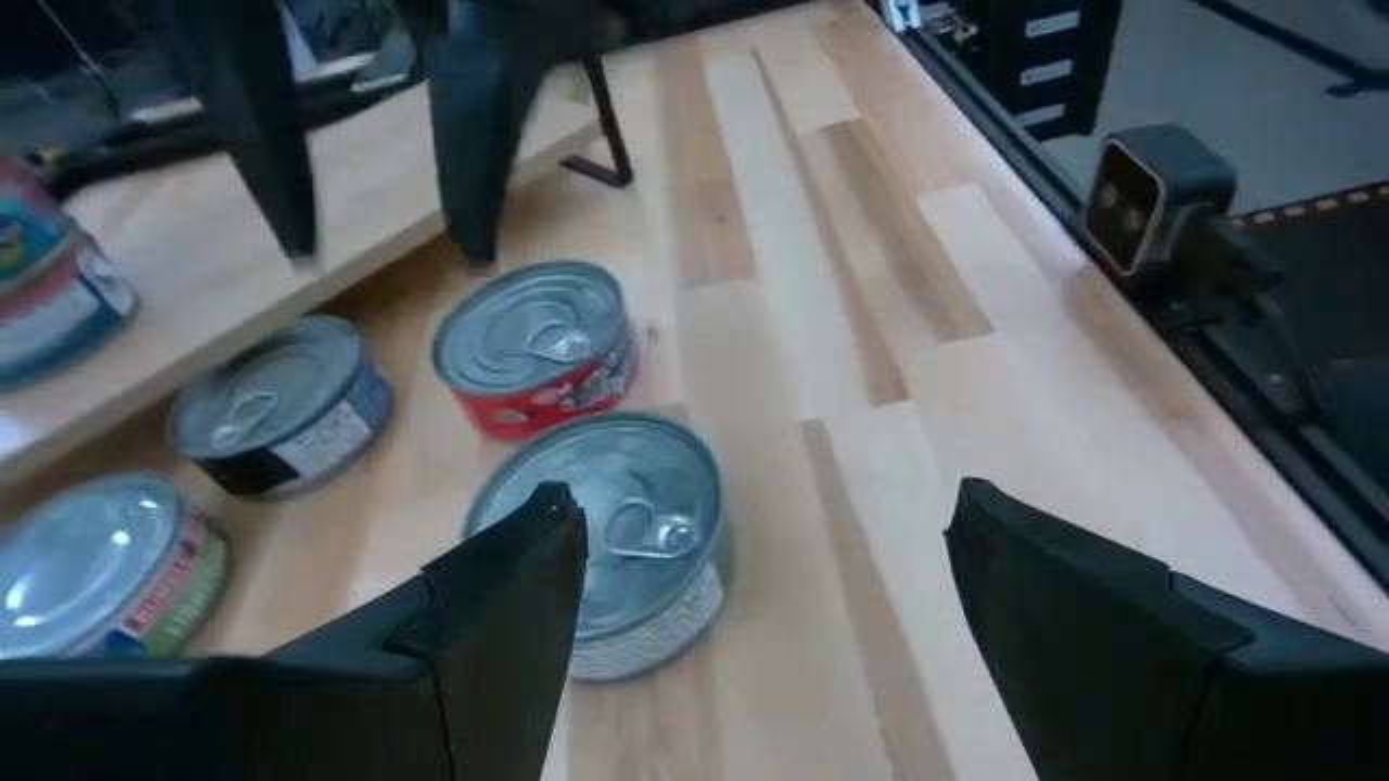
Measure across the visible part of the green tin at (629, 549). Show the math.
Actual span: about 8.5 cm
Opposite edges: (544, 437), (695, 636)
Span in pixels = sqrt((695 - 544)^2 + (636 - 437)^2) = 250 px
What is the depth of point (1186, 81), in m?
1.980
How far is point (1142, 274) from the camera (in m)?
0.272
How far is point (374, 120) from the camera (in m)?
0.477
